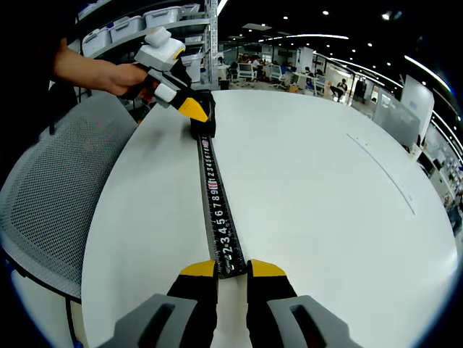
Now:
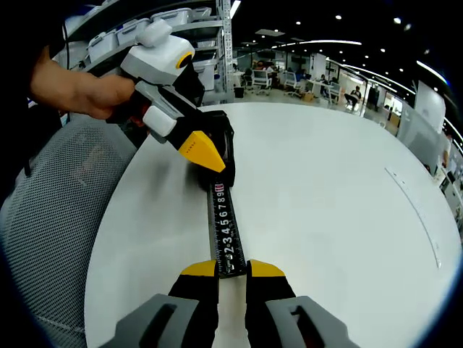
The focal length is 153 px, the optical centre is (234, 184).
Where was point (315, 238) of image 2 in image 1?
[273, 165]
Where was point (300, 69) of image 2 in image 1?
[286, 62]
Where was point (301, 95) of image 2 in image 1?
[286, 87]
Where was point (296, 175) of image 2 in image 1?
[261, 132]
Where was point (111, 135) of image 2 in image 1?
[117, 112]
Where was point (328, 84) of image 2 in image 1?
[313, 76]
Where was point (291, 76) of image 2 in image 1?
[276, 69]
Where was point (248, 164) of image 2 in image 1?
[225, 127]
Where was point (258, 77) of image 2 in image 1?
[244, 70]
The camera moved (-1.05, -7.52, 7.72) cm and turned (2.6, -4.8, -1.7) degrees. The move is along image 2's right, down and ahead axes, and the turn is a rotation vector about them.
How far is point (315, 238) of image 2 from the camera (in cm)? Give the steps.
In image 1: (273, 165)
Lens distortion: too large to triangulate
Estimated depth: about 14.0 cm
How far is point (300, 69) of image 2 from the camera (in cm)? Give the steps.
In image 1: (286, 62)
Lens distortion: too large to triangulate
Estimated depth: about 385.7 cm
